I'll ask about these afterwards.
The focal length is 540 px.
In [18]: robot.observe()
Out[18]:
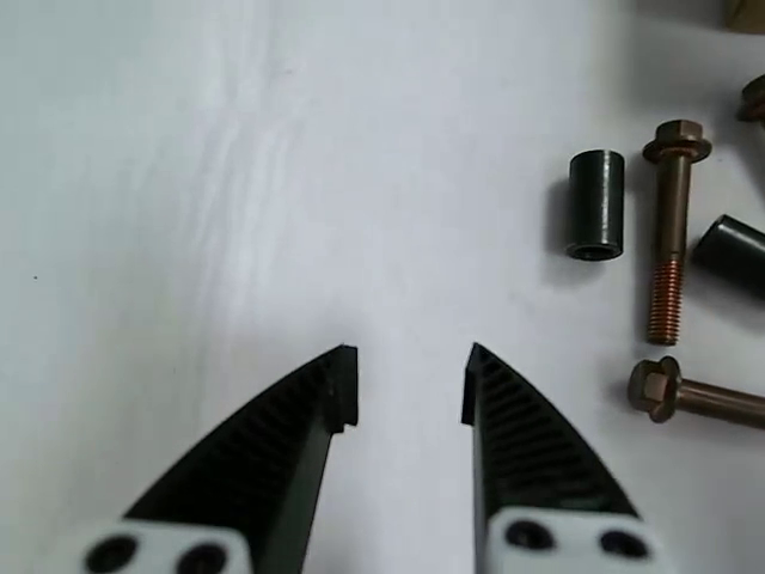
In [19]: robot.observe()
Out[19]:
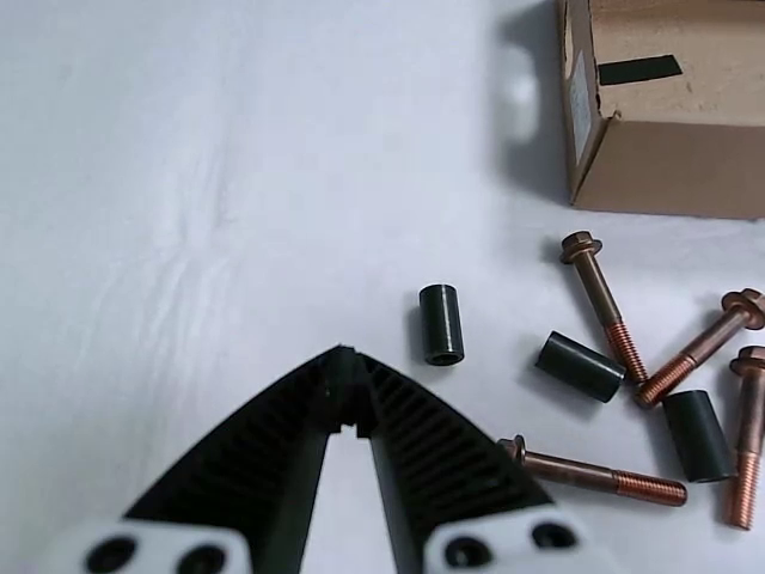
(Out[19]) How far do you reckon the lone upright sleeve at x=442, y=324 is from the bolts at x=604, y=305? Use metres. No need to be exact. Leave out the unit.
0.08

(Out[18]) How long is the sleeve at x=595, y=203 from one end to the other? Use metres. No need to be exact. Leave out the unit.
0.04

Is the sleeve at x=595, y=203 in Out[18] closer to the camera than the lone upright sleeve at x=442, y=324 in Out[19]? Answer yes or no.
Yes

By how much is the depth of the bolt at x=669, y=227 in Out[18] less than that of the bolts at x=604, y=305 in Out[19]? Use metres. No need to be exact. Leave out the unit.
0.08

